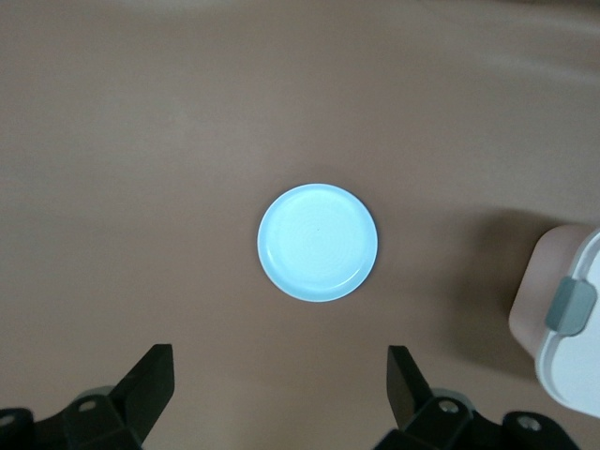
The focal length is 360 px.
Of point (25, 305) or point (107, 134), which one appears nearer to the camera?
point (107, 134)

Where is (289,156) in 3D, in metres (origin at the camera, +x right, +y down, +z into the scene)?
(-0.022, -0.114, 0.569)

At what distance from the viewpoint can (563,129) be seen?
0.53 m

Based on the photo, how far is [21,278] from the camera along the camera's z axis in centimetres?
63.7

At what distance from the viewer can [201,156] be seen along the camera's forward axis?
0.58 m

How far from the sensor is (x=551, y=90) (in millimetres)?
524

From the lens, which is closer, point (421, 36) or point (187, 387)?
point (421, 36)

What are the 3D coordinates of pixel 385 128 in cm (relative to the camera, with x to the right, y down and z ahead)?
(12.6, -15.2, 55.1)

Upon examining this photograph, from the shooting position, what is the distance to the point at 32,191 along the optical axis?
2.015 feet

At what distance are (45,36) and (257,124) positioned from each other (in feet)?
1.22

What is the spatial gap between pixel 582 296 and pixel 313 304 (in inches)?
14.05

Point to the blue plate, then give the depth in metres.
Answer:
[317, 242], 0.579 metres

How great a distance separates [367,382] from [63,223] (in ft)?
1.92

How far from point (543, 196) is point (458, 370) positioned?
0.999ft

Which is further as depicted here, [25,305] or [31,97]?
[25,305]

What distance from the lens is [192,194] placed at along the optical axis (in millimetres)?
591

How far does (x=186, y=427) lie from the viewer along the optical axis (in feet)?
2.12

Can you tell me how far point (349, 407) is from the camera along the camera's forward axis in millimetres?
615
